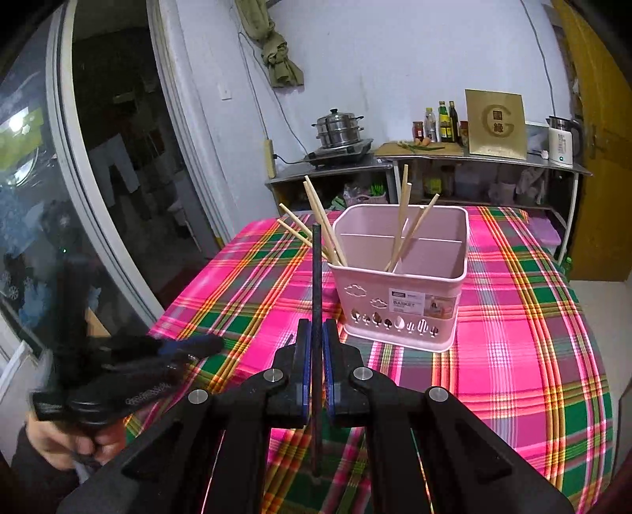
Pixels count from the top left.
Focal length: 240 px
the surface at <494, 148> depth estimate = 774 millimetres
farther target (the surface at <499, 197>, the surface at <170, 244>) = the surface at <170, 244>
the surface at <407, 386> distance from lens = 227 millimetres
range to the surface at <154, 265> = 2513 millimetres
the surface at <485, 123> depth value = 727 millimetres
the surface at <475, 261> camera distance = 353 millimetres
